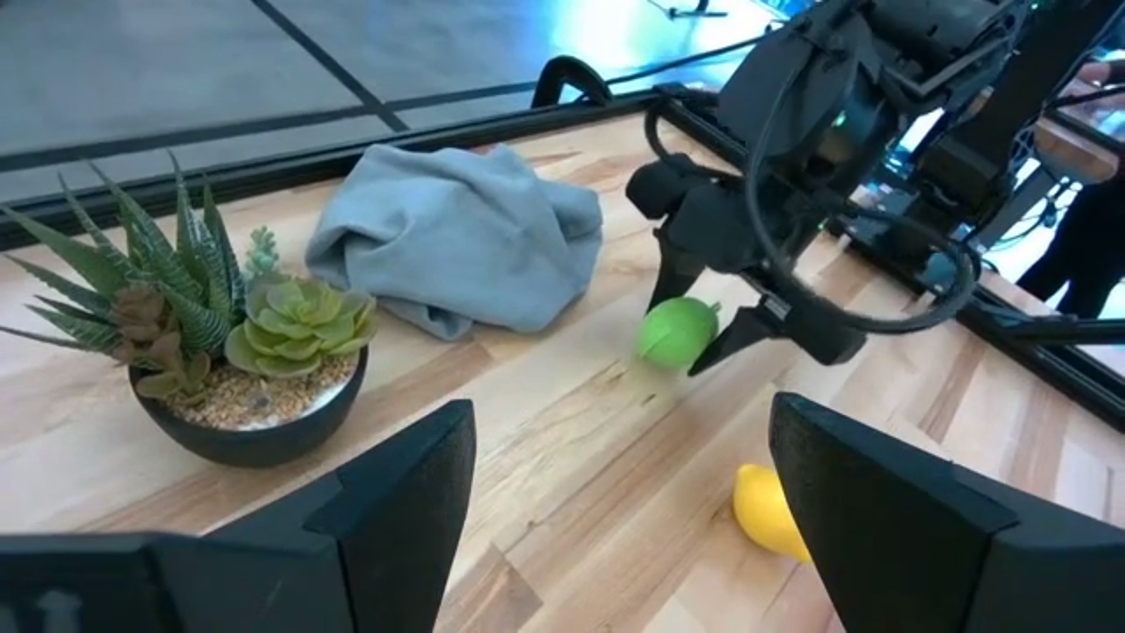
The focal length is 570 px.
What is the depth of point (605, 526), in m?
0.332
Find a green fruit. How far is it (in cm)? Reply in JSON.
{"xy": [677, 331], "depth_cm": 39.5}
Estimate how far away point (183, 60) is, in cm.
206.5
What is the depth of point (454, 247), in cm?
38.2
